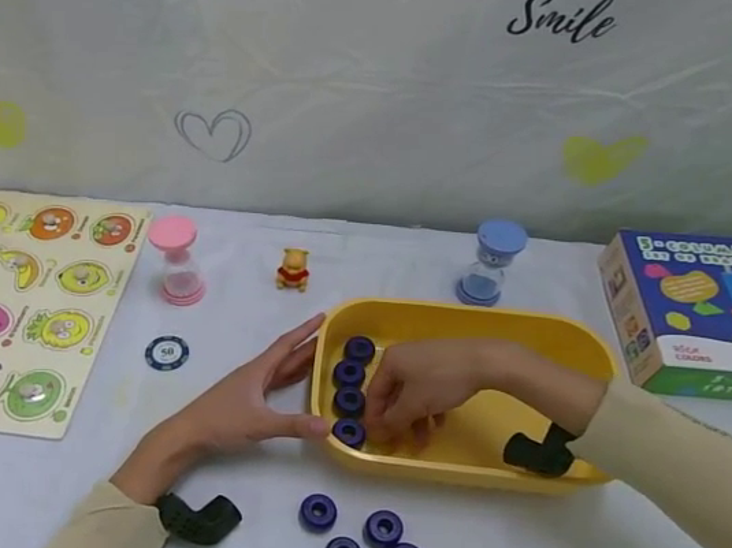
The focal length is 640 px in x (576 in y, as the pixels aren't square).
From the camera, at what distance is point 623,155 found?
671 millimetres

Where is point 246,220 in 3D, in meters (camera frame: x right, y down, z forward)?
(-0.135, -0.067, 0.709)

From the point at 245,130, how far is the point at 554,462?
0.43 metres

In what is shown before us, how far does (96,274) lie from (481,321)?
37.7cm

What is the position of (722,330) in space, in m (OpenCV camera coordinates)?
(0.305, 0.054, 0.597)

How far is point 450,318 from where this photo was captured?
595 millimetres

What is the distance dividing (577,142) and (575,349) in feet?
0.76

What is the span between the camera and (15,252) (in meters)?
0.63

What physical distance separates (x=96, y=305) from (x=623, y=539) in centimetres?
49.5

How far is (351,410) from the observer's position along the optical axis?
542 millimetres

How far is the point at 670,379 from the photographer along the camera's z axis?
58.3 centimetres

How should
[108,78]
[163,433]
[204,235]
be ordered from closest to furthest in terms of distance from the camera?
[163,433]
[108,78]
[204,235]

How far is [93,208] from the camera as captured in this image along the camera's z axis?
684 mm

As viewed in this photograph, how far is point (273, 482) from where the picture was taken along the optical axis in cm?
51.1

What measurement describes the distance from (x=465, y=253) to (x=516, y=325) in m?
0.13

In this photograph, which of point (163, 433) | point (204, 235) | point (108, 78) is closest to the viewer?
point (163, 433)

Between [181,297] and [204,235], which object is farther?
[204,235]

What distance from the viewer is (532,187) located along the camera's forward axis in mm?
715

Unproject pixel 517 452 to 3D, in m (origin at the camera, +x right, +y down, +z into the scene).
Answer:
(0.104, 0.138, 0.467)

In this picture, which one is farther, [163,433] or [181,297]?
[181,297]

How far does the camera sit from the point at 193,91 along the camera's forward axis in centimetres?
60.5

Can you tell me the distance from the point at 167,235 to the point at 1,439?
23.3cm

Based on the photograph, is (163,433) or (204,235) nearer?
(163,433)
